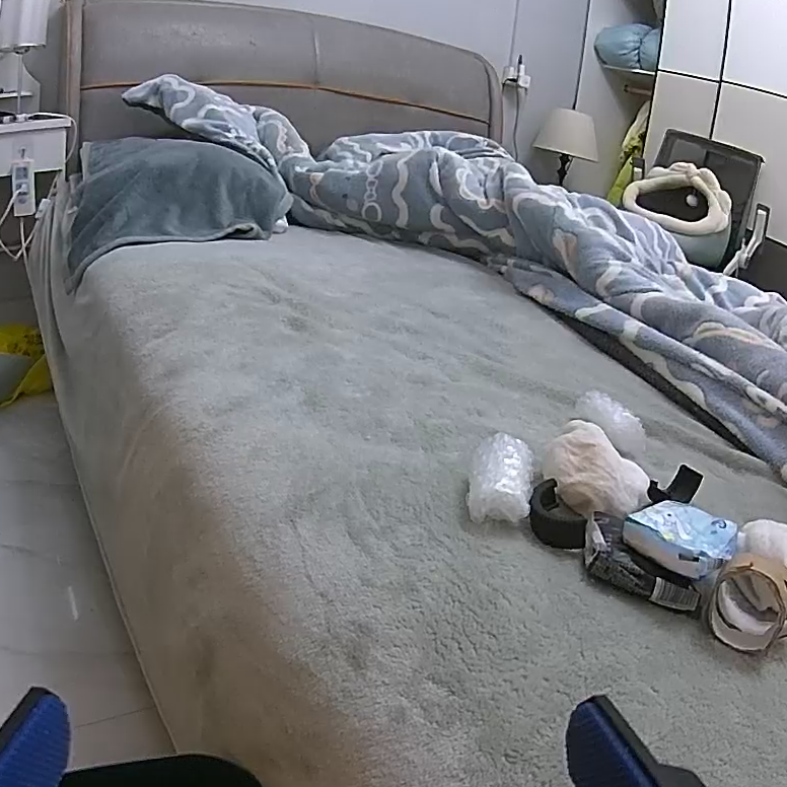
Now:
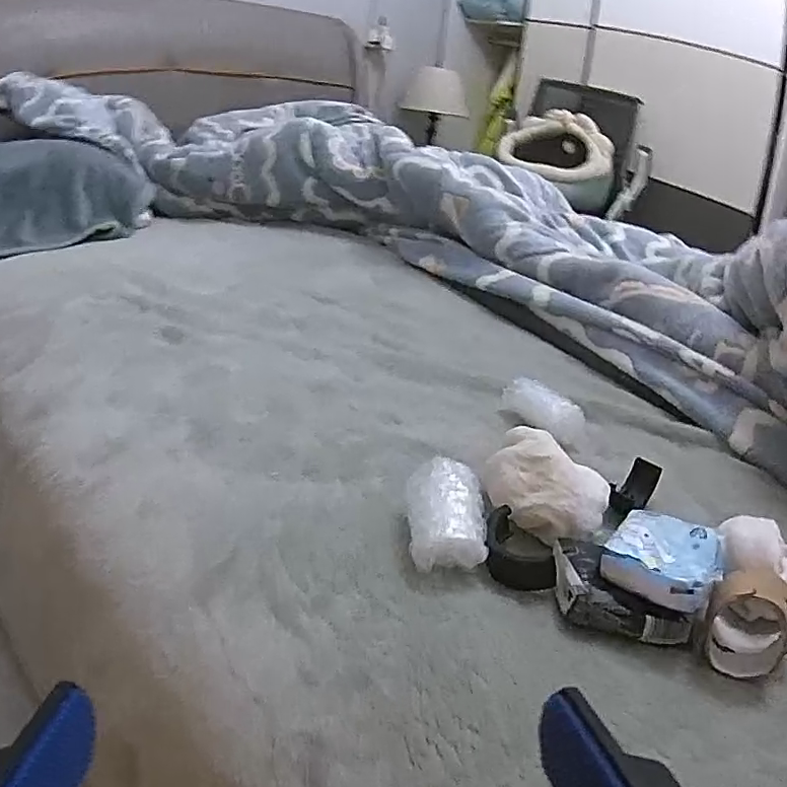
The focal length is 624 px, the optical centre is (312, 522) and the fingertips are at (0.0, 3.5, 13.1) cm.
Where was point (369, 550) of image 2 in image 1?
[435, 499]
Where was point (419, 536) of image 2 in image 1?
[475, 489]
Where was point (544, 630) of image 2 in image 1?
[568, 578]
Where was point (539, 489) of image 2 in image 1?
[583, 470]
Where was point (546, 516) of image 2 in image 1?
[586, 493]
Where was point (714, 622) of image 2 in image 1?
[720, 596]
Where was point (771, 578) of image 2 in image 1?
[778, 567]
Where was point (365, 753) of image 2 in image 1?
[401, 641]
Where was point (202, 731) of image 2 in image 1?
[273, 621]
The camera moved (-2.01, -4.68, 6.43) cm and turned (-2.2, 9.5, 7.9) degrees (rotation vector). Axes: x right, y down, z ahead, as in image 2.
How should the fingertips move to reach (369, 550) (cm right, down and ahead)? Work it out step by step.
In image 1: (435, 499)
Lens distortion: small
Corrected for the turn = (435, 499) rotated by (2.2, -9.5, -7.9) degrees = (325, 466)
Shift in y = 466 - 550 = -84 px
Pixels from centre = 466 - 522 = -56 px
Depth = (focal length * move down - pixels from centre * move ahead) / shift = (624 * (-4.68) - (-56) * 6.43) / (-84) = (-2920.32 - (-360.08)) / (-84) = -2560.24 / (-84) = 30.5 cm
Right of the camera = (x - centre x) * depth / focal length = (369 - 312) * 30.5 / 624 = 2.8 cm
Down from the camera = (y - centre y) * depth / focal length = (550 - 522) * 30.5 / 624 = 1.4 cm
From the fingertips = (right, down, depth) - fingertips = (2.8, 1.4, 30.5) - (0.0, 3.5, 13.1) = (2.8, -2.1, 17.4) cm
Would closing now pinch that exact spot? no
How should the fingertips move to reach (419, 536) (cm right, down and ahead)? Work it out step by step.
In image 1: (475, 489)
Lens distortion: small
Corrected for the turn = (475, 489) rotated by (2.2, -9.5, -7.9) degrees = (361, 452)
Shift in y = 452 - 536 = -84 px
Pixels from centre = 452 - 522 = -70 px
Depth = (focal length * move down - pixels from centre * move ahead) / shift = (624 * (-4.68) - (-70) * 6.43) / (-84) = (-2920.32 - (-450.1)) / (-84) = -2470.22 / (-84) = 29.4 cm
Right of the camera = (x - centre x) * depth / focal length = (419 - 312) * 29.4 / 624 = 5.0 cm
Down from the camera = (y - centre y) * depth / focal length = (536 - 522) * 29.4 / 624 = 0.7 cm
From the fingertips = (right, down, depth) - fingertips = (5.0, 0.7, 29.4) - (0.0, 3.5, 13.1) = (5.0, -2.8, 16.3) cm
Would closing now pinch that exact spot? no
